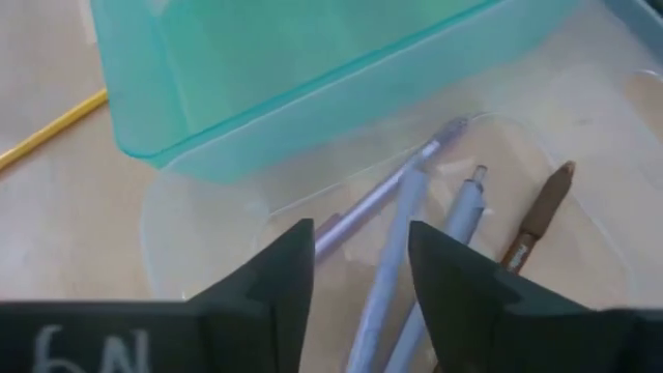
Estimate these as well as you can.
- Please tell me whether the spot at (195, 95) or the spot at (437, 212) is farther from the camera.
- the spot at (195, 95)
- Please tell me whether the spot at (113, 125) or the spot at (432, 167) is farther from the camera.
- the spot at (432, 167)
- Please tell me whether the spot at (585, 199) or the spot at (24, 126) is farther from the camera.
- the spot at (24, 126)
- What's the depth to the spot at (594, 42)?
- 7.9 inches
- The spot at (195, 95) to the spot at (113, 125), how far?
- 3.2 inches
